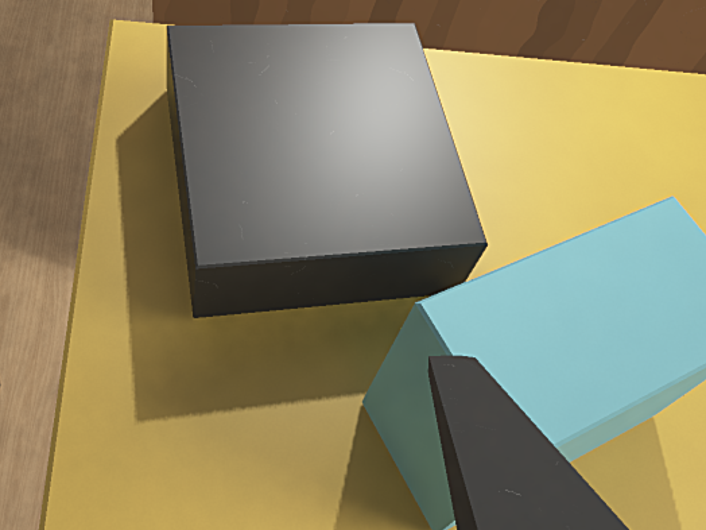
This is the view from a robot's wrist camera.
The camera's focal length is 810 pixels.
Depth to the spot at pixel (539, 266), please. Answer: Close to 23.6cm.
So how far away from us is the box at pixel (314, 167) in this picture? Answer: Close to 28.8cm.
Next: the block at pixel (571, 340) or the spot at pixel (702, 123), which is closer to the camera? Answer: The block at pixel (571, 340), it seems.
What's the z-distance of the spot at pixel (427, 401) from the camera? Answer: Maybe 23.7cm.
Now find how far the box at pixel (314, 167) is from the block at pixel (571, 340). Answer: Somewhere around 11.2cm.
What distance is there between the spot at pixel (427, 401) and the spot at pixel (383, 43)? Answer: 15.7cm or so.
At what distance from the camera does the spot at pixel (383, 43) appear? Answer: Depth: 32.7cm.
